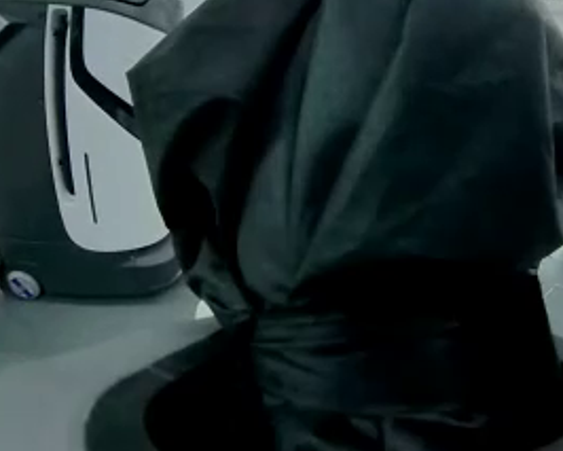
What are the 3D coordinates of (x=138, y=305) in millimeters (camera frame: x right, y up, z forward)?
(-553, -316, 1276)

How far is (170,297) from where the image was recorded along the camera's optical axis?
4.345ft

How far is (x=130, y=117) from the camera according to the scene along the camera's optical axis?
3.109 ft

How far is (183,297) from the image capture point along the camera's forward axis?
1.330 meters

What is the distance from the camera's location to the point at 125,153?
100.0cm

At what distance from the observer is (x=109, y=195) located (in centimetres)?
104.8

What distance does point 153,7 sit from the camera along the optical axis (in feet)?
2.767

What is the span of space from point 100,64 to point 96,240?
57.2 cm

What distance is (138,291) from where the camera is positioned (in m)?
1.261

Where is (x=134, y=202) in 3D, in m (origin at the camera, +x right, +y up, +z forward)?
(-0.495, 0.065, 1.095)

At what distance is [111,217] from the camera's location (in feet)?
3.571

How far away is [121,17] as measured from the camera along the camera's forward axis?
0.790m

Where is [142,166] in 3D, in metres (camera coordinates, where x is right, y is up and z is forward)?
(-0.453, 0.176, 1.042)
